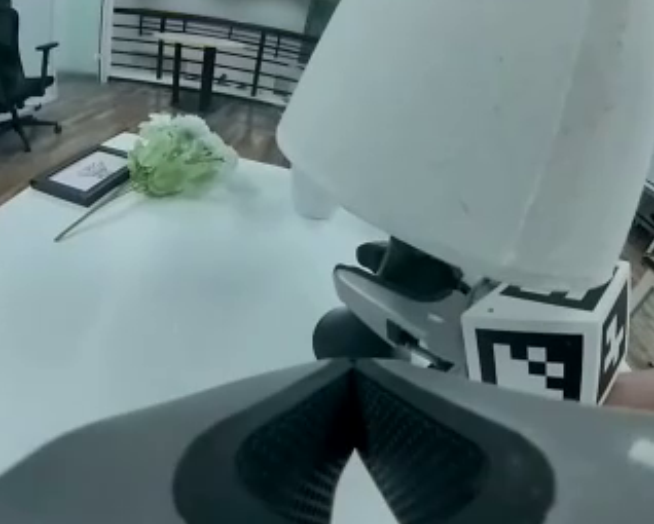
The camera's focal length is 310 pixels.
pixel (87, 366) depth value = 0.22 metres
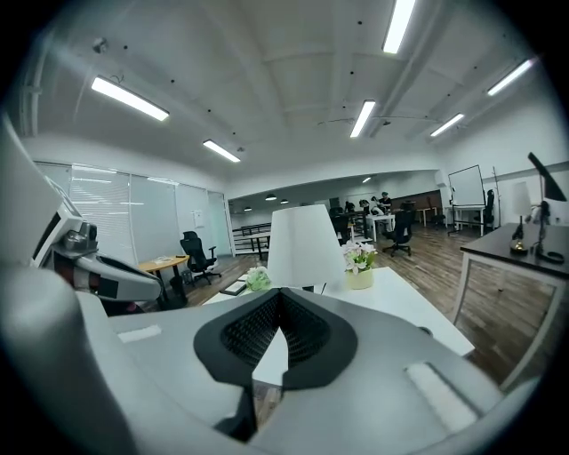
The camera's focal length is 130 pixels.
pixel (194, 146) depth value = 3.01 metres
